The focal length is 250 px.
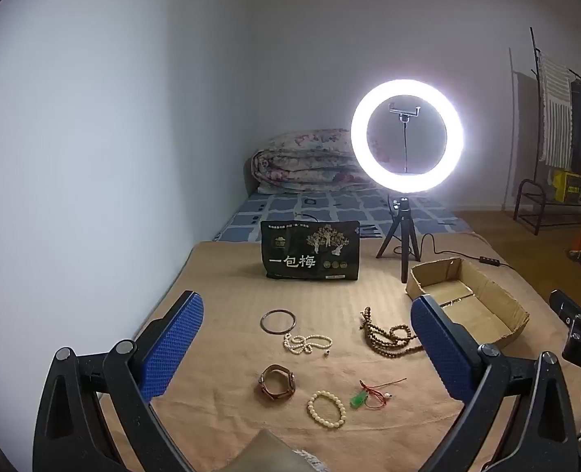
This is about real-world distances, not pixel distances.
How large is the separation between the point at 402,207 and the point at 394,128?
190mm

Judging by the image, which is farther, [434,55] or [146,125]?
[434,55]

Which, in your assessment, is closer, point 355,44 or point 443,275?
point 443,275

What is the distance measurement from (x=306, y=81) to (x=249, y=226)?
3.744 ft

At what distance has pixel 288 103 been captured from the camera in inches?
60.99

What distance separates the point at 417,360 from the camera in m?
0.356

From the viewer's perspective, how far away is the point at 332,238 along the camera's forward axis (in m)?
0.580

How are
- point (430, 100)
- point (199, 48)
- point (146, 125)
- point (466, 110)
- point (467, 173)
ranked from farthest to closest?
point (467, 173)
point (466, 110)
point (199, 48)
point (146, 125)
point (430, 100)

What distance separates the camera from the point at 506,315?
0.356m

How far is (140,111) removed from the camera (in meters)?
0.462

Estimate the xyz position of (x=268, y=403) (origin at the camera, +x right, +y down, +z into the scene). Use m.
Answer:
(-0.038, 0.257, 0.324)

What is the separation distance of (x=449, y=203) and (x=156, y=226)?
2.069m

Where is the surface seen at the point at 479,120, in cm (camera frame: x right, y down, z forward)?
(150.4, -91.2, 143.8)

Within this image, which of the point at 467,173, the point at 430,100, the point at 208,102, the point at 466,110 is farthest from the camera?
the point at 467,173

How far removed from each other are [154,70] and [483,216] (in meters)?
2.296

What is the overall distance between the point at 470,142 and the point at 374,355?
1.974 meters

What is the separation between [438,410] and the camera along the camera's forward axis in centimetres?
26.0

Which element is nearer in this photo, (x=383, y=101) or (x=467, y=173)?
(x=383, y=101)

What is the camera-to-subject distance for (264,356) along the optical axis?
412 millimetres

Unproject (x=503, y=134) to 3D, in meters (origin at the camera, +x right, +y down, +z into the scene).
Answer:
(1.806, -0.847, 1.439)

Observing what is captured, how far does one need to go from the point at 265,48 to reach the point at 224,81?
2.484 feet

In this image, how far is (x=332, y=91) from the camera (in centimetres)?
148.4

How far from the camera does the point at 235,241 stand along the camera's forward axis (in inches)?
34.23
